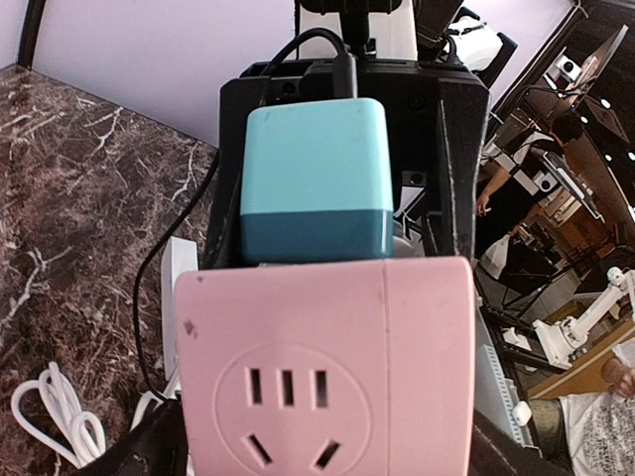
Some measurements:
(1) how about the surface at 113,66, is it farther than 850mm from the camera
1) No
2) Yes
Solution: 1
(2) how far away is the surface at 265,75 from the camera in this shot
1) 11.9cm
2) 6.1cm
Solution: 1
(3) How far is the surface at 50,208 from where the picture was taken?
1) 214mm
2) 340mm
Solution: 2
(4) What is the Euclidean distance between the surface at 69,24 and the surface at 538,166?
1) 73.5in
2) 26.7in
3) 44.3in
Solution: 3
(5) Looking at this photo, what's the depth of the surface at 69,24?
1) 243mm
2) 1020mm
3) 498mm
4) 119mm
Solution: 3
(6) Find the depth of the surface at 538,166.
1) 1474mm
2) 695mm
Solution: 2
